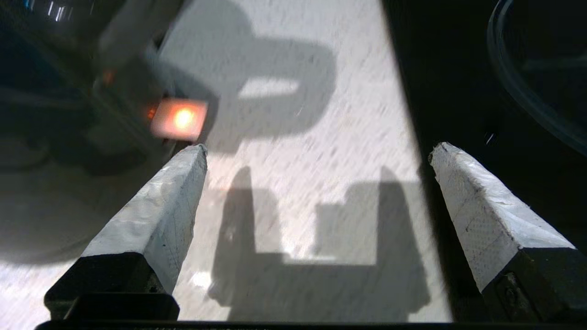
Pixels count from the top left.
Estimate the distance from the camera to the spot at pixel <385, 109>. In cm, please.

Approx. 18.3 centimetres

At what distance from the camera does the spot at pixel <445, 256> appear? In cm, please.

Approx. 14.1 centimetres

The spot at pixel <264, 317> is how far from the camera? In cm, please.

Approx. 13.6 centimetres

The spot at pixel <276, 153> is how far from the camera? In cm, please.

Approx. 17.3 centimetres

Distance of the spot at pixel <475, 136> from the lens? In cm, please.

Approx. 16.9 centimetres

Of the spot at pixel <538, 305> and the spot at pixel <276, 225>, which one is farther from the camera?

The spot at pixel <276, 225>

